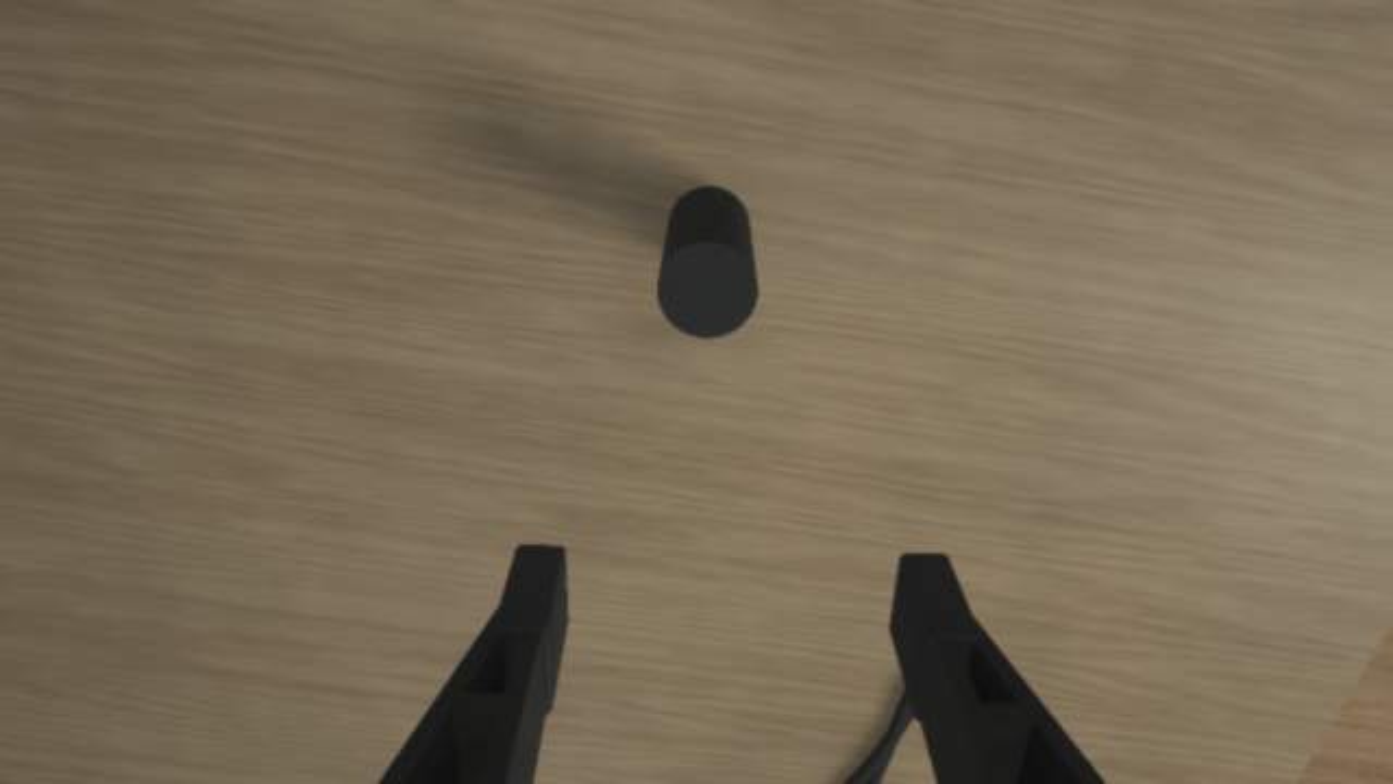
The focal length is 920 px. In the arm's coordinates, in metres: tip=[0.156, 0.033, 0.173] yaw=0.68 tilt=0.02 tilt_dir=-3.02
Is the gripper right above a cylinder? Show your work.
Cylinder: at (708, 264)
Going straight down, the gripper lands at: (723, 279)
Offset right in the image ≈ -0.006 m
Offset up in the image ≈ 0.028 m
Image right, in the arm's axes = (cos(yaw), sin(yaw)) = (cos(0.68), sin(0.68)) = (0.778, 0.629)
Image up, in the arm's axes = (-sin(yaw), cos(yaw)) = (-0.629, 0.778)
Move = offset right · image right + offset up · image up = -0.006 · (0.778, 0.629) + 0.028 · (-0.629, 0.778) = (-0.022, 0.018) m
New position = tip + move = (0.156, 0.033) + (-0.022, 0.018) = (0.134, 0.051) m
Distance to move = √((-0.022)² + 0.018²) = 0.028 m
Lined up (within 0.02 m)? 0.028 ≥ 0.02, so no
